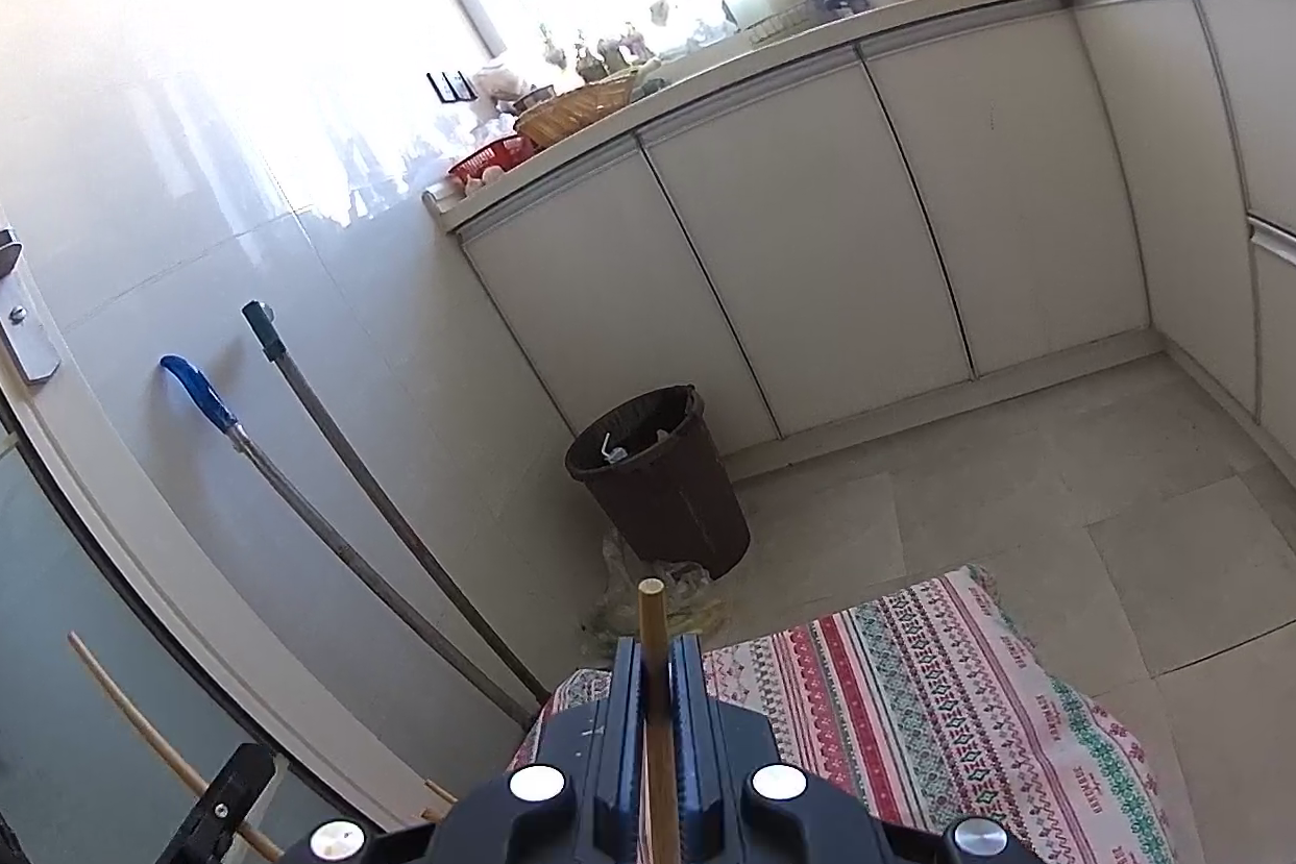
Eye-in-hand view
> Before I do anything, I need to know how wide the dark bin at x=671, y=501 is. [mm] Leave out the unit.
208
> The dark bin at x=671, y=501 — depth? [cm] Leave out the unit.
103.0
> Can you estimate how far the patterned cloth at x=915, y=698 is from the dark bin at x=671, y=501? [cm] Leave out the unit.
62.3
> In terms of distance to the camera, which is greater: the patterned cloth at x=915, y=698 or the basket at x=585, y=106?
basket
